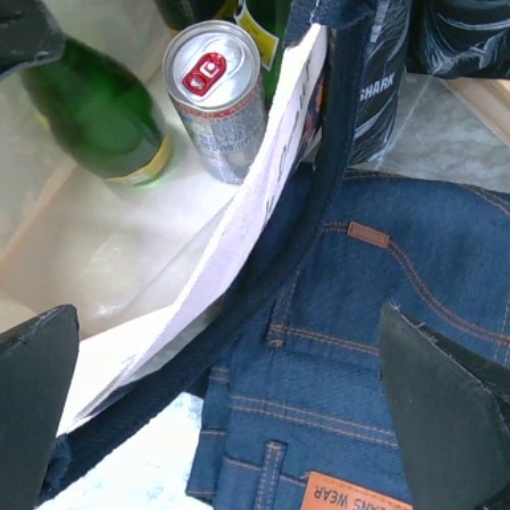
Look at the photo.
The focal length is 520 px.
Q: How far apart are the fingertips and the silver-topped can located at x=211, y=62 (centimetres)?
A: 17.2 centimetres
Q: In this wrist-cam shot, is the bottle located at x=98, y=111 on the left or the right side of the fingers?
A: left
Q: Does the jeans located at x=508, y=274 lie closer than 50 centimetres to the tips of the claw?
A: yes
Q: how far ahead of the gripper tips is the bottle located at x=98, y=111 along its axis
(in centimetres)
A: 17.9 centimetres
